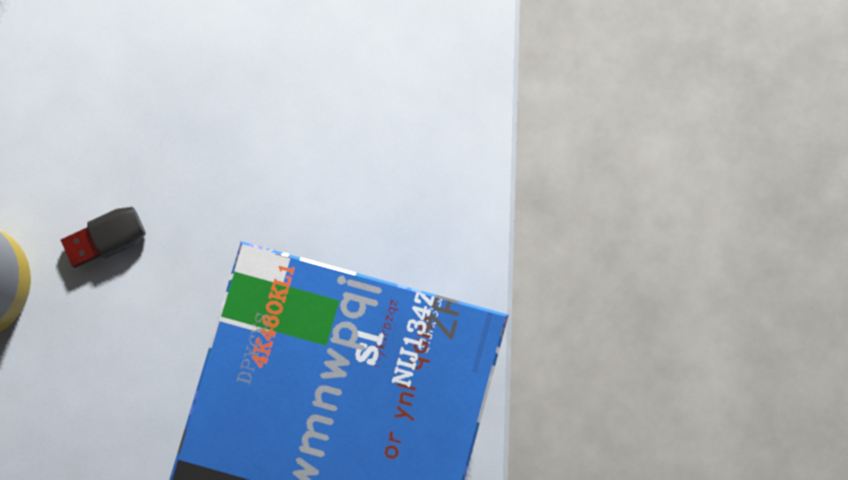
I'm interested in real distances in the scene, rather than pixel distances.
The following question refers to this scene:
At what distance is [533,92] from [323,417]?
0.890 m

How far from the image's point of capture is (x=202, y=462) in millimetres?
312

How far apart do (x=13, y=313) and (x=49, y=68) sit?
10.0cm

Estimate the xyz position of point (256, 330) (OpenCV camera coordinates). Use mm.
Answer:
(-41, 22, 317)

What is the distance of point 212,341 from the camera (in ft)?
1.038

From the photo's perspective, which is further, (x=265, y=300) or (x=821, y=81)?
(x=821, y=81)

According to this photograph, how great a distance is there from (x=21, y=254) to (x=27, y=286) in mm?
13

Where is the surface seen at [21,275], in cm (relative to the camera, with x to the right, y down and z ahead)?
(-15.5, 1.4, 49.2)

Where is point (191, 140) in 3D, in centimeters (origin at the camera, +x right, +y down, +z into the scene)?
(-9.3, -4.0, 51.2)

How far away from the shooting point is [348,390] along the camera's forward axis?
0.314 meters

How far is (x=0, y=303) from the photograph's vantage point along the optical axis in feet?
1.561

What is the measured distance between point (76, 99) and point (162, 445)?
0.143m

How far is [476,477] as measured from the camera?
1.614 feet

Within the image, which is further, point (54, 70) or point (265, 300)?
point (54, 70)

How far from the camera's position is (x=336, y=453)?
1.024 feet

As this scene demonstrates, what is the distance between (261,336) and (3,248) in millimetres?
199

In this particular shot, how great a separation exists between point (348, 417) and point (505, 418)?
0.191 meters

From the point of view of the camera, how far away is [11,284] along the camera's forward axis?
0.480 m

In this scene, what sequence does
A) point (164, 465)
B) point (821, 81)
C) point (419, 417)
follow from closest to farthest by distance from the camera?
point (419, 417)
point (164, 465)
point (821, 81)

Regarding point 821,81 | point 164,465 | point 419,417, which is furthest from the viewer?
point 821,81

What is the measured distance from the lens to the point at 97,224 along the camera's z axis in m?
0.497

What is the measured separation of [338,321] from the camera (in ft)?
1.040

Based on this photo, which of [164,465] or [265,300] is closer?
[265,300]
